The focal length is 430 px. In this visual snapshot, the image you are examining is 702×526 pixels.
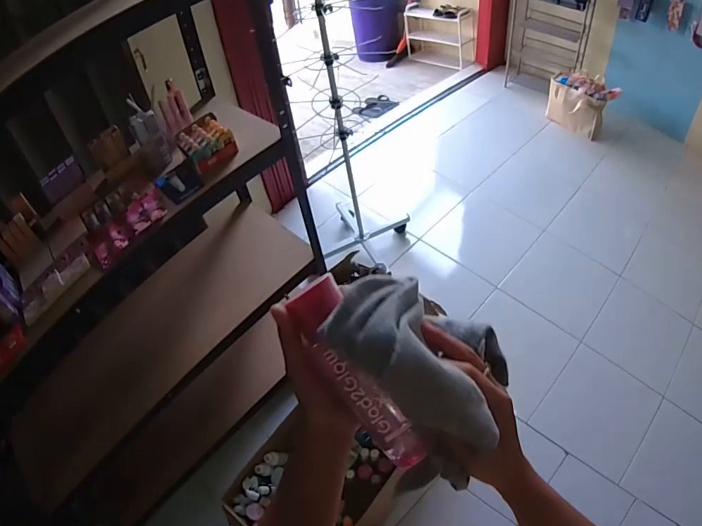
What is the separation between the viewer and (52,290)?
713 millimetres

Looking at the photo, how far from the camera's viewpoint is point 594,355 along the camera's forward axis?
133.3 centimetres

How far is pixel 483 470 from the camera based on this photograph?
0.29 m

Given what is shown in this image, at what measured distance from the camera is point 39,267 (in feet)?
2.49

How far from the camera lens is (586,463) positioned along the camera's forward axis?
1126 millimetres

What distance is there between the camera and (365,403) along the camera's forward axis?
0.998 feet

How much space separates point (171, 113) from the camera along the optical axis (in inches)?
37.86

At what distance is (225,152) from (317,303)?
694 mm

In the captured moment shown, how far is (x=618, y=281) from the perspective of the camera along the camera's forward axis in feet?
5.01

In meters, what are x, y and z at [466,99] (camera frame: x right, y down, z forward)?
(0.664, -0.985, 2.386)

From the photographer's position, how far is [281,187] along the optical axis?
187.7cm

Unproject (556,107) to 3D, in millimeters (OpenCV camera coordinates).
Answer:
(1114, -892, 2111)

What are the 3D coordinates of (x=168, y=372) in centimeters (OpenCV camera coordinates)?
(-48.0, 27.4, 102.7)
